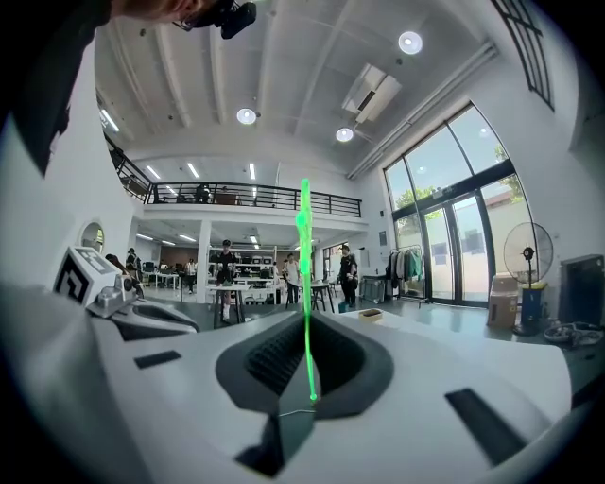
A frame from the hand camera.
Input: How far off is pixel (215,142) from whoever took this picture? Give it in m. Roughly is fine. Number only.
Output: 4.3
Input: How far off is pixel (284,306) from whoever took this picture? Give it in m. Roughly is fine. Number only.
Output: 3.8
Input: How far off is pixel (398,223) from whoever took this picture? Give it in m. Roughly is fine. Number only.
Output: 4.3
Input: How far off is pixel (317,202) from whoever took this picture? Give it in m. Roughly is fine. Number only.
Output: 5.1
